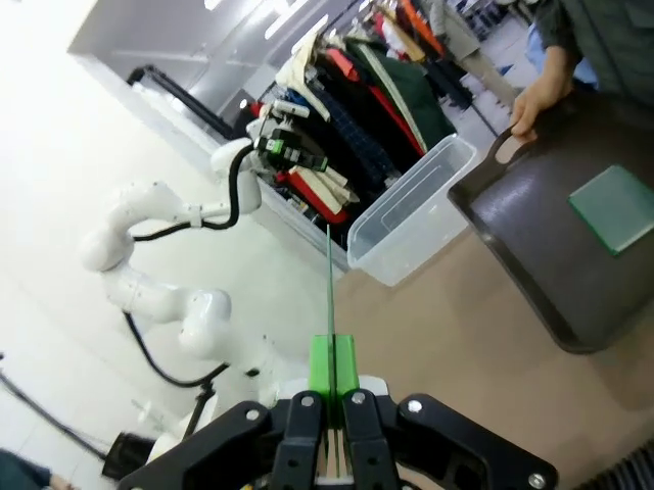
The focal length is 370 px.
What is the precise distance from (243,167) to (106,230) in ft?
1.206

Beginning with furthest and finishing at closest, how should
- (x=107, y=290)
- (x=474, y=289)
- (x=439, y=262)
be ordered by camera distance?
1. (x=107, y=290)
2. (x=439, y=262)
3. (x=474, y=289)

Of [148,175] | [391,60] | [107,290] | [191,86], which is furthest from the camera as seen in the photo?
[191,86]

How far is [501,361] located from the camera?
394 mm

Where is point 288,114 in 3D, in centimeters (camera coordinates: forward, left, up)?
(74.7, 8.3, 29.8)

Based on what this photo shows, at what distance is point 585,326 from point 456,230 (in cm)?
40.9

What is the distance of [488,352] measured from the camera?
1.382ft

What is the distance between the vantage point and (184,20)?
2.474 m

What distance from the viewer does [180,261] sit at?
6.607ft

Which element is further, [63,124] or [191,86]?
[191,86]

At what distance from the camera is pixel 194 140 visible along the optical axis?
1.989 metres

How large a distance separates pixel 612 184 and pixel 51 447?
3.108 meters

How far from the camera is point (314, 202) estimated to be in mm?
2107

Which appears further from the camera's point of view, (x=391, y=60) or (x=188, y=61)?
(x=188, y=61)

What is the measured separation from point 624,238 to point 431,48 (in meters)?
3.377

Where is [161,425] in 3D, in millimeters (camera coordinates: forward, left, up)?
(1200, 628, -648)

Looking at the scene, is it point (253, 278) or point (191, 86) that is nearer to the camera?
point (253, 278)

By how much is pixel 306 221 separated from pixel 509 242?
198.6 centimetres

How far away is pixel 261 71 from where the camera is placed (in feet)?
19.045

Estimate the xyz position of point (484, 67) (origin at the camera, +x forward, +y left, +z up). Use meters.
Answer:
(2.696, -1.352, 1.607)

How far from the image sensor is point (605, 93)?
0.383 meters

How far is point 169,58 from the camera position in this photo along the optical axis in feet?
9.269

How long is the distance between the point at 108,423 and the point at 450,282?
9.558 feet
